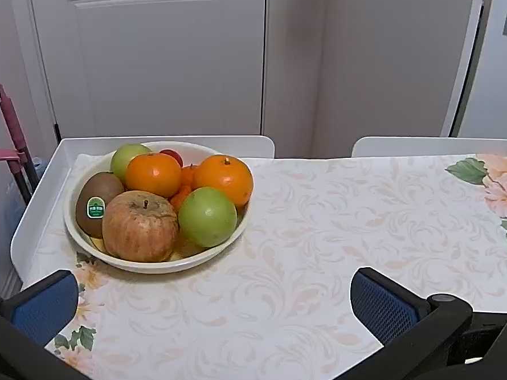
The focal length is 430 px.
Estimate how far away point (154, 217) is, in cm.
36.5
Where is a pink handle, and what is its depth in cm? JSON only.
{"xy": [12, 127], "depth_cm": 61.3}
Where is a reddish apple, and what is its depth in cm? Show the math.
Pixel: (139, 227)
Edges: (103, 218), (178, 235)
Apparent size = sqrt((178 - 103)^2 + (235 - 218)^2) = 77 px
Physical size: about 6.8 cm
Distance = focal length * physical size / apparent size = 430 * 6.8 / 77 = 38.0 cm
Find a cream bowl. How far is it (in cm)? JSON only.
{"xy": [129, 265], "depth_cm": 36.2}
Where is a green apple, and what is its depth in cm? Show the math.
Pixel: (207, 217)
Edges: (186, 197), (227, 238)
Apparent size = sqrt((227 - 186)^2 + (238 - 197)^2) = 58 px
Physical size: about 5.1 cm
Distance = focal length * physical size / apparent size = 430 * 5.1 / 58 = 37.8 cm
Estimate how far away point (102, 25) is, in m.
1.277
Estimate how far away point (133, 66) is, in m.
1.368
